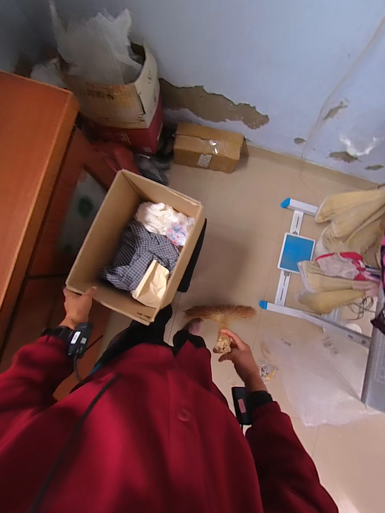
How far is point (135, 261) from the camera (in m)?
0.610
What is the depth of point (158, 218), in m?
0.649
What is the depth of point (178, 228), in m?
0.631
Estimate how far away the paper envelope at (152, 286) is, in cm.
62.8
